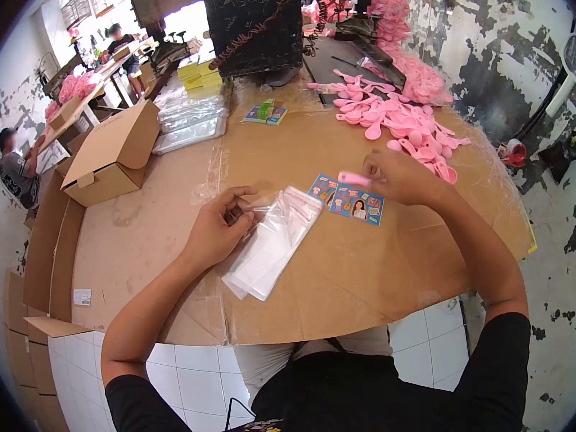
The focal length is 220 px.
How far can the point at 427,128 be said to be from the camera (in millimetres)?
416

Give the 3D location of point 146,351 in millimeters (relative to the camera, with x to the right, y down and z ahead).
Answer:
(-239, 225, 261)

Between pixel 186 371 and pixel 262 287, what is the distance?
3.772ft

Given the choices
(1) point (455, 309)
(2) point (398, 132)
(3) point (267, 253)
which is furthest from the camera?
(1) point (455, 309)

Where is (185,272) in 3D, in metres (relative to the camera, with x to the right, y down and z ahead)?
(-0.149, 0.081, 0.288)

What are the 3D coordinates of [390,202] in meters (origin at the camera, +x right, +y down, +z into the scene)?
(0.184, -0.024, 0.370)

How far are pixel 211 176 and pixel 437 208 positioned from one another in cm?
40.7

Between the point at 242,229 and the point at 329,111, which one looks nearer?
the point at 242,229

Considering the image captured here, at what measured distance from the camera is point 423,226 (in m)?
0.342

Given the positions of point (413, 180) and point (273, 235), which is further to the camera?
point (273, 235)

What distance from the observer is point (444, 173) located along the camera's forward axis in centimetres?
36.2

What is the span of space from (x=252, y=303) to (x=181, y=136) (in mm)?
450

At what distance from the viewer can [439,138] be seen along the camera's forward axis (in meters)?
0.408

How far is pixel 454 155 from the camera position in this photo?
0.407 meters

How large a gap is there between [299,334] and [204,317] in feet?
0.496

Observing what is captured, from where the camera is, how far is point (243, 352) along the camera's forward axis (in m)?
0.505

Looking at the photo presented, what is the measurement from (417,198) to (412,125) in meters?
0.252

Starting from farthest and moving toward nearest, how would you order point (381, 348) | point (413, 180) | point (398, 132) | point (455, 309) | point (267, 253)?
point (455, 309) > point (381, 348) > point (398, 132) > point (267, 253) > point (413, 180)

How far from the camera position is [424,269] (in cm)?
31.3

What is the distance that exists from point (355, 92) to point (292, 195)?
349 mm

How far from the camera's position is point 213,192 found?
0.409 m

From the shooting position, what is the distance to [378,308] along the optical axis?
11.76 inches

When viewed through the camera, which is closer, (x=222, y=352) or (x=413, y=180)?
(x=413, y=180)
